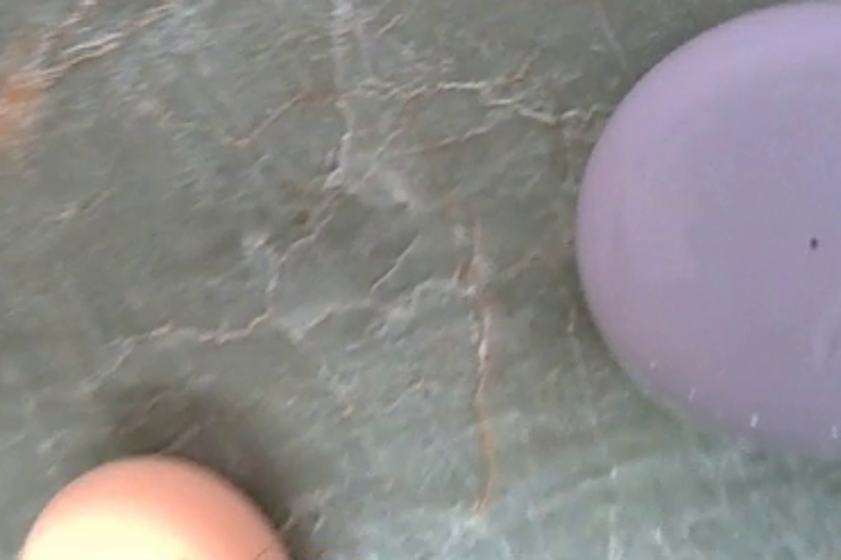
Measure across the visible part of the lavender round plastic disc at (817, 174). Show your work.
Physical size ≈ 4.7 cm
Opposite edges: (817, 1), (817, 452)
Size in the image = 452 - 1 = 451 px
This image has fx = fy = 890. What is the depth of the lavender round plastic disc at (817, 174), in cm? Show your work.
Depth = focal length · physical size / size in the image = 890 · 4.7 / 451 = 9.3 cm
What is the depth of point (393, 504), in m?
0.136
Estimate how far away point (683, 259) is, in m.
0.095
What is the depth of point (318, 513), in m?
0.141
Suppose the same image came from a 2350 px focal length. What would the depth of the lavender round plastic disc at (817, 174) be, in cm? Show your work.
Depth = focal length · physical size / size in the image = 2350 · 4.7 / 451 = 24.5 cm
